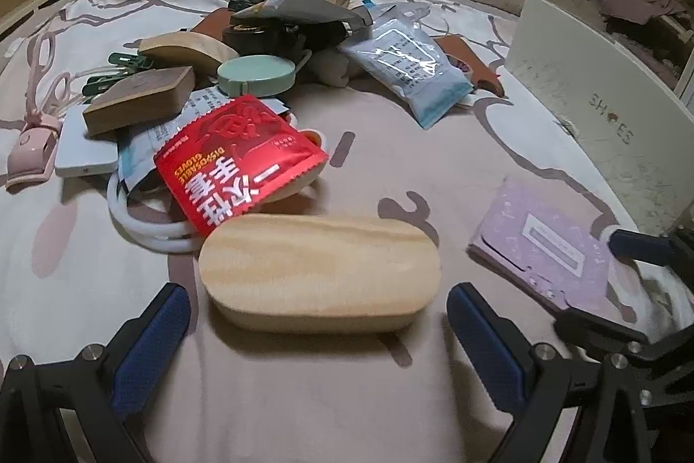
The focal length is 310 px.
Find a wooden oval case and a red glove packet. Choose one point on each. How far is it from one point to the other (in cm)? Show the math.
Wooden oval case: at (272, 272), depth ≈ 9.8 cm
Red glove packet: at (233, 156), depth ≈ 13.1 cm
Offset across the image ≈ 4.7 cm
Depth offset = 13.1 − 9.8 = 3.3 cm
Distance = √(offset across the image² + depth offset²) = √(4.7² + 3.3²) = 5.7 cm
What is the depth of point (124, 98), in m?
0.140
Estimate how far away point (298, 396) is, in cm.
9.4
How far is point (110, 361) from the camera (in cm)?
6.1
